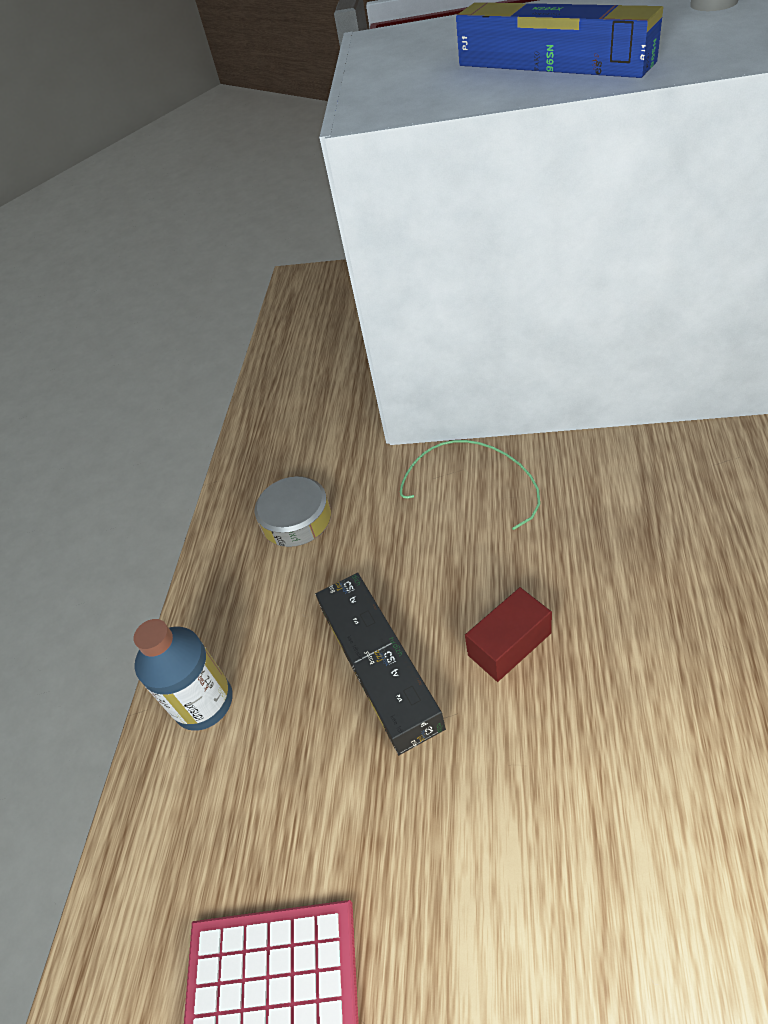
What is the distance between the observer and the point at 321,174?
3240 mm

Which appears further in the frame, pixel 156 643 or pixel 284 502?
pixel 284 502

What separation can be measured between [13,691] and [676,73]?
69.58 inches

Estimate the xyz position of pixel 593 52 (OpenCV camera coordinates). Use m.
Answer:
(0.179, -0.392, 0.619)

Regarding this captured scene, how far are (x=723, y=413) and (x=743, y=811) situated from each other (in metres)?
0.462

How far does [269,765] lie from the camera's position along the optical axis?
2.205 ft

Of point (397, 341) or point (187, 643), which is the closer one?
point (187, 643)

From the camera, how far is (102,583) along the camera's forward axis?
189.3cm

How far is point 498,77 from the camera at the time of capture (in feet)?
2.173

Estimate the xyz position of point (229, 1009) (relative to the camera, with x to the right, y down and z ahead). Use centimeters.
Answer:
(-11.4, 36.8, 53.7)

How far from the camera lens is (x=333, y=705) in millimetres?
701

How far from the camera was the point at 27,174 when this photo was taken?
3610 mm

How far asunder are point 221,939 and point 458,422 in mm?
587

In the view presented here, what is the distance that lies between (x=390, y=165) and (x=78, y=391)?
2.093 meters

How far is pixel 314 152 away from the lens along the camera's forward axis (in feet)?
11.160

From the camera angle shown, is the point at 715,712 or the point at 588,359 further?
the point at 588,359

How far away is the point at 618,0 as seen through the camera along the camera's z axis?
0.741 m
